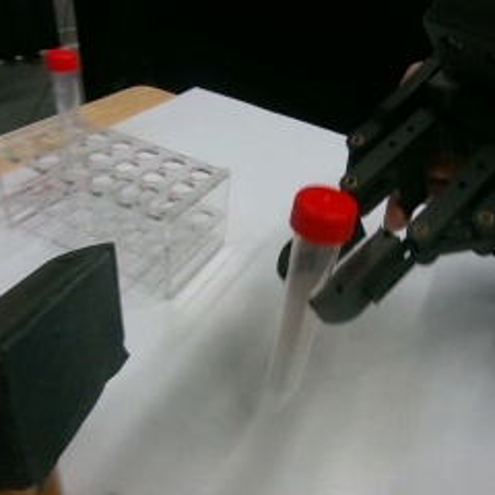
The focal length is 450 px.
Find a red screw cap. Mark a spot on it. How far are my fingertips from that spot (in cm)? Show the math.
Where the fingertips would meet: at (320, 277), depth ≈ 11.4 cm
Red screw cap: at (326, 209), depth ≈ 14.3 cm
Forward = object depth - fingertip depth = 14.3 - 11.4 = 2.9 cm
Right of the fingertips ≈ 0.4 cm
Down from the fingertips ≈ -2.0 cm
Total distance = √(forward² + right² + down²) = √(2.9² + 0.4² + (-2.0)²) = 3.5 cm
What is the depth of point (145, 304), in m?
0.317
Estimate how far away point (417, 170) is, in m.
0.202
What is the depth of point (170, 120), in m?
0.556
